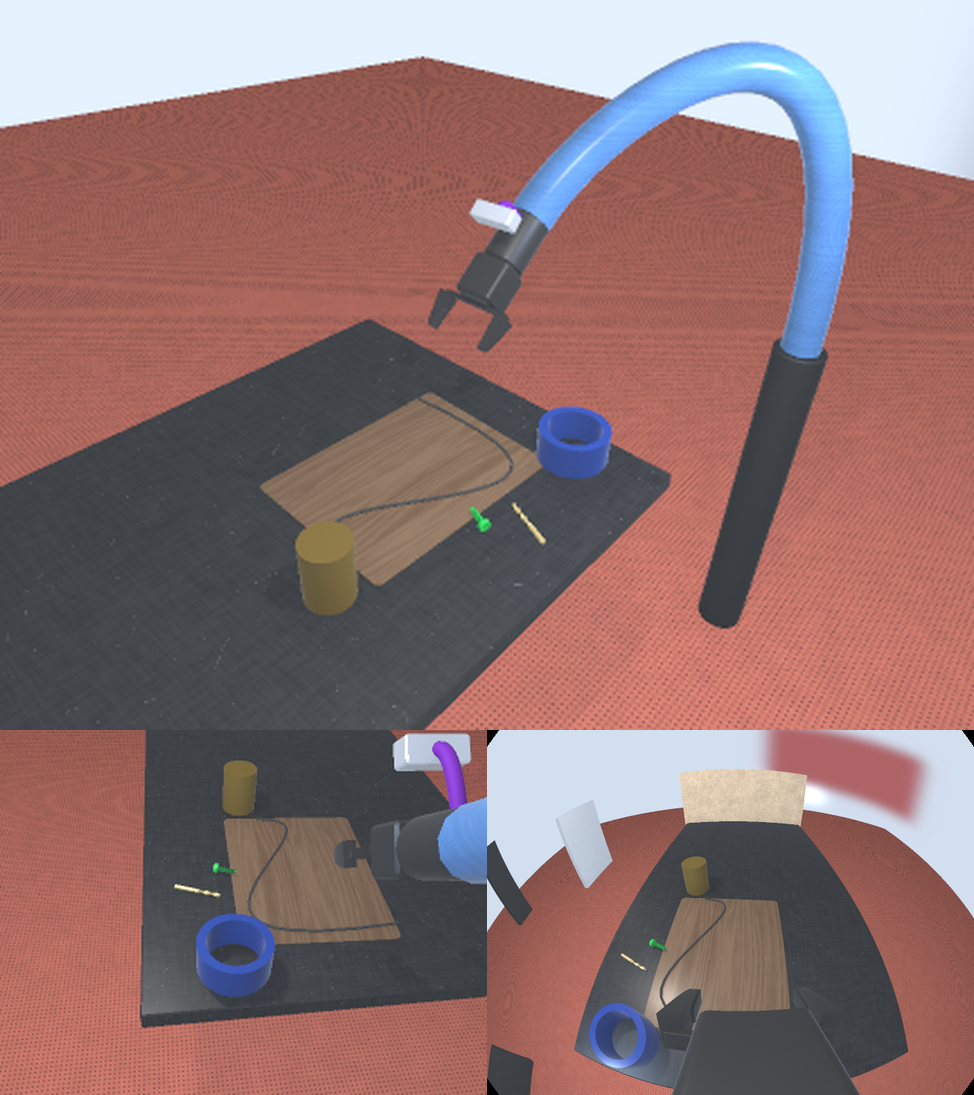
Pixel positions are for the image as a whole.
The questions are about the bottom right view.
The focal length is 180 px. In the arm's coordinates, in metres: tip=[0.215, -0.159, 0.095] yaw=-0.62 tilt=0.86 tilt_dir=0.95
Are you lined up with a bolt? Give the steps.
Bolt: pixel (656, 944)
Spot straight below the gripper: (741, 1024)
Error right in the image ≈ -0.168 m
Error up in the image ≈ 0.137 m
Image right, in the arm's axes = (cos(yaw), sin(yaw)) = (cos(-0.62), sin(-0.62)) = (0.814, -0.581)
Image up, in the arm's axes = (-sin(yaw), cos(yaw)) = (0.581, 0.814)
Move = error right · image right + error up · image up = -0.168 · (0.814, -0.581) + 0.137 · (0.581, 0.814) = (-0.057, 0.209) m
Target = tip + move = (0.215, -0.159) + (-0.057, 0.209) = (0.158, 0.050) m
Length of the move = √((-0.057)² + 0.209²) = 0.217 m
Lined up (within 0.02 m)? 0.217 ≥ 0.02, so no
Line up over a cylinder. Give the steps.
Cylinder: pixel (696, 875)
Spot straight below the gripper: (741, 1024)
Error right in the image ≈ -0.106 m
Error up in the image ≈ 0.302 m
Image right, in the arm's axes = (cos(yaw), sin(yaw)) = (cos(-0.62), sin(-0.62)) = (0.814, -0.581)
Image up, in the arm's axes = (-sin(yaw), cos(yaw)) = (0.581, 0.814)
Move = error right · image right + error up · image up = -0.106 · (0.814, -0.581) + 0.302 · (0.581, 0.814) = (0.089, 0.307) m
Target = tip + move = (0.215, -0.159) + (0.089, 0.307) = (0.304, 0.148) m
Length of the move = √(0.089² + 0.307²) = 0.320 m
Lined up before the move (within 0.02 m)? 0.320 ≥ 0.02, so no
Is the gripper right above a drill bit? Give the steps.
Drill bit: pixel (632, 961)
Spot straight below the gripper: (741, 1024)
Error right in the image ≈ -0.213 m
Error up in the image ≈ 0.097 m
Image right, in the arm's axes = (cos(yaw), sin(yaw)) = (cos(-0.62), sin(-0.62)) = (0.814, -0.581)
Image up, in the arm's axes = (-sin(yaw), cos(yaw)) = (0.581, 0.814)
Move = error right · image right + error up · image up = -0.213 · (0.814, -0.581) + 0.097 · (0.581, 0.814) = (-0.117, 0.203) m
Target = tip + move = (0.215, -0.159) + (-0.117, 0.203) = (0.098, 0.044) m
Length of the move = √((-0.117)² + 0.203²) = 0.234 m
Lined up (within 0.02 m)? 0.234 ≥ 0.02, so no
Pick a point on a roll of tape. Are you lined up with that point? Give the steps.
Roll of tape: pixel (605, 1032)
Spot straight below the gripper: (741, 1024)
Error right in the image ≈ -0.214 m
Error up in the image ≈ -0.052 m
Image right, in the arm's axes = (cos(yaw), sin(yaw)) = (cos(-0.62), sin(-0.62)) = (0.814, -0.581)
Image up, in the arm's axes = (-sin(yaw), cos(yaw)) = (0.581, 0.814)
Move = error right · image right + error up · image up = -0.214 · (0.814, -0.581) + (-0.052) · (0.581, 0.814) = (-0.204, 0.082) m
Target = tip + move = (0.215, -0.159) + (-0.204, 0.082) = (0.011, -0.077) m
Length of the move = √((-0.204)² + 0.082²) = 0.220 m
Lined up (within 0.02 m)? 0.220 ≥ 0.02, so no
